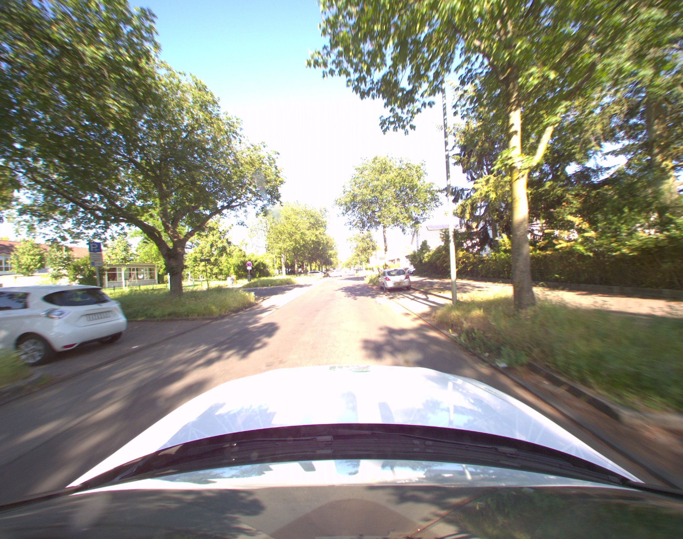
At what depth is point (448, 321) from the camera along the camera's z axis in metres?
6.50

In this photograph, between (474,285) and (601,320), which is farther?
(474,285)

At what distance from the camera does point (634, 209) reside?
8.77m

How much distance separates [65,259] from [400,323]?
41114 millimetres

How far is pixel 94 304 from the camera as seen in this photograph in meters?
5.77

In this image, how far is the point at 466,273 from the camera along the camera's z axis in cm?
1995

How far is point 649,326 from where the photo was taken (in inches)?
141

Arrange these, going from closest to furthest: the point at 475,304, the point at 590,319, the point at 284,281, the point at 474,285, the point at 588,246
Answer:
the point at 590,319, the point at 475,304, the point at 588,246, the point at 474,285, the point at 284,281

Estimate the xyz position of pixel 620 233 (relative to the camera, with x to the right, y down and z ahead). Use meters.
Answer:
(9.69, -1.23, 9.03)

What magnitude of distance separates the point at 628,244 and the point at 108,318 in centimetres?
1488

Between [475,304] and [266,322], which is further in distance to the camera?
[266,322]

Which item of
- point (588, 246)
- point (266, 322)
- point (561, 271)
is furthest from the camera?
point (561, 271)

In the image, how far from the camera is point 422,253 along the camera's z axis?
2914 cm

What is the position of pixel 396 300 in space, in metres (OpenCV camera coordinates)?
(2.39, 1.54, 12.09)

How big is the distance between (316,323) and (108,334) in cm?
483

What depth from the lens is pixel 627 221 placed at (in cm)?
886

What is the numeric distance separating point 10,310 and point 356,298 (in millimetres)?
10931

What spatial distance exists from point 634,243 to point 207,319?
14.1 m

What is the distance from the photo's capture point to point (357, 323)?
7163 mm

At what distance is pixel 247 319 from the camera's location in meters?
8.71

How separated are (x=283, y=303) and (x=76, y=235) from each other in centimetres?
1124

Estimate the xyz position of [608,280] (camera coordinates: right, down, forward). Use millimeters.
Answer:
(9498, 432, 9275)

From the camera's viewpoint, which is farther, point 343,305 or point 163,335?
point 343,305
